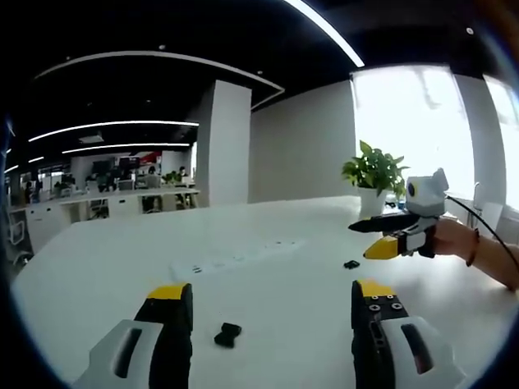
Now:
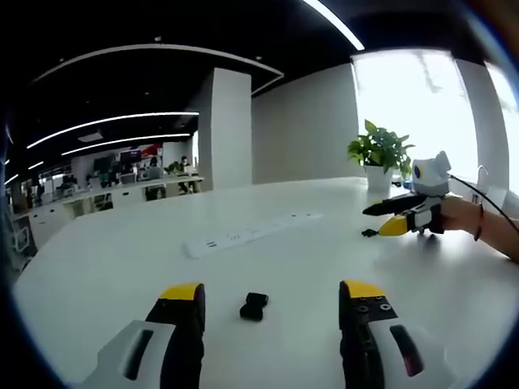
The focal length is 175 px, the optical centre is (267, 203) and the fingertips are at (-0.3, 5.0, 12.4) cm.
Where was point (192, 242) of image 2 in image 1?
[179, 266]
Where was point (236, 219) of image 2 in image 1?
[225, 243]
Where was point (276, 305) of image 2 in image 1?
[251, 334]
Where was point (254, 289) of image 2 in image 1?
[231, 318]
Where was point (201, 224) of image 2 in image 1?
[192, 244]
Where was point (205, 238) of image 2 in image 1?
[193, 261]
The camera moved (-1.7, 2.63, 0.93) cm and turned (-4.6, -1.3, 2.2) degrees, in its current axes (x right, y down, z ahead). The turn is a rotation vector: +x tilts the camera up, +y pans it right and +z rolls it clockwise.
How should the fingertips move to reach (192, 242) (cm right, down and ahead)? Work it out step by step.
Same point in image 1: (179, 266)
Lens distortion: too large to triangulate
Estimated depth: about 26.4 cm
Right of the camera: about -12.3 cm
Down from the camera: about 6.4 cm
From the fingertips = (right, down, depth) - fingertips = (-12.3, 6.4, 26.4) - (-0.3, 5.0, 12.4) = (-12.0, 1.4, 14.0) cm
Between the fingers? no
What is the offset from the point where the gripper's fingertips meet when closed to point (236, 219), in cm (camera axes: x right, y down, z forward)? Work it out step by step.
Same point in image 1: (225, 243)
Lens distortion: too large to triangulate
Estimated depth: about 38.0 cm
Right of the camera: about -6.9 cm
Down from the camera: about 3.4 cm
From the fingertips = (right, down, depth) - fingertips = (-6.9, 3.4, 38.0) - (-0.3, 5.0, 12.4) = (-6.6, -1.6, 25.6) cm
Between the fingers? no
